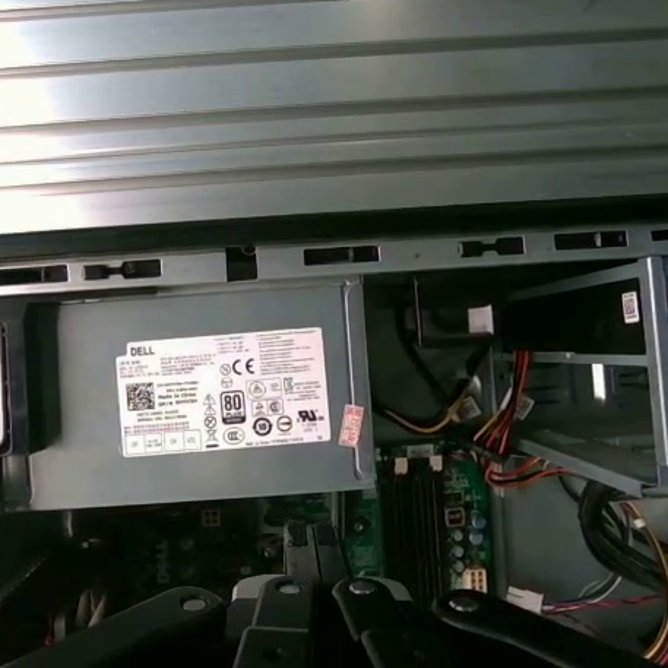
Q: Where along the depth axis is the ribbed table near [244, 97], counting from the camera? Reply in plain English.
A: It's roughly 15.1 in from the lens.
Q: Where along the depth axis is the power supply box, counting from the camera? Reply in plain English.
A: It's roughly 8.5 in from the lens.
Q: What's the biggest dimension of the power supply box? Reply in plain English.
A: I'd guess 4.5 in.
Q: Tell me the width of the power supply box in the real world. Reply in plain English.
A: Around 3.0 in across.
